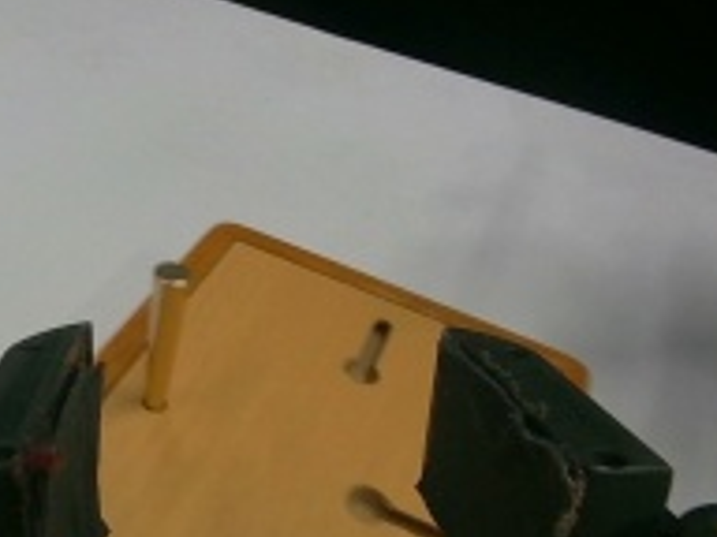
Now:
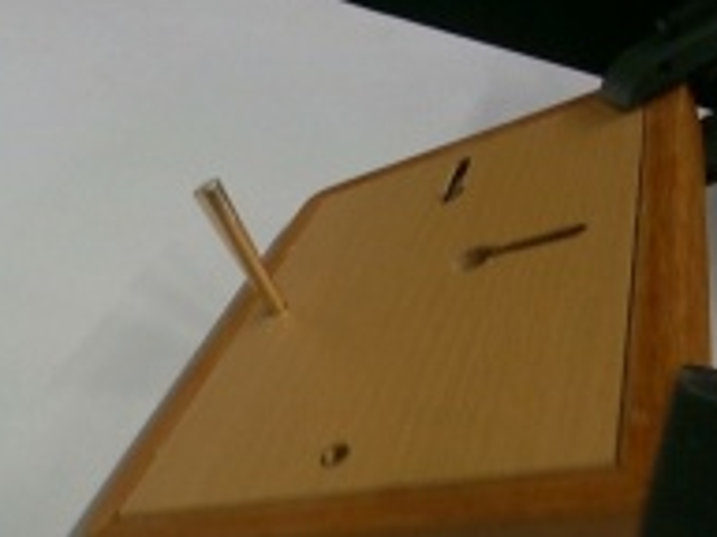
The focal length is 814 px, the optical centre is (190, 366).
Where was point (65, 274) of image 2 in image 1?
out of view
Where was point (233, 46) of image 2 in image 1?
[175, 66]
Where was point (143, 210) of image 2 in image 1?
[21, 238]
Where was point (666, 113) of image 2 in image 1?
moved
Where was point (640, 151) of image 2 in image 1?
moved
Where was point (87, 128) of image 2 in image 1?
out of view
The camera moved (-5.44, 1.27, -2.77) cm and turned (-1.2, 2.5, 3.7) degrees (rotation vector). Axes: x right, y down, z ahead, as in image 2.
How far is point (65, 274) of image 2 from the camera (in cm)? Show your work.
Same point in image 1: out of view, so can't triangulate
Estimated depth ~ 26.7 cm
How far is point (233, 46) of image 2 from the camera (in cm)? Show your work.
Same point in image 1: (175, 66)
Lens distortion: small
With the camera's turn undone = (175, 66) rotated by (1.2, -2.5, -3.7) degrees = (119, 49)
Disparity in x = 119 - 233 = -114 px
Pixels from centre = 119 - 190 = -71 px
Depth = (focal length * move right - pixels from centre * move ahead) / disparity = (814 * (-5.44) - (-71) * (-2.77)) / (-114) = (-4428.16 - 196.67) / (-114) = -4624.83 / (-114) = 40.6 cm
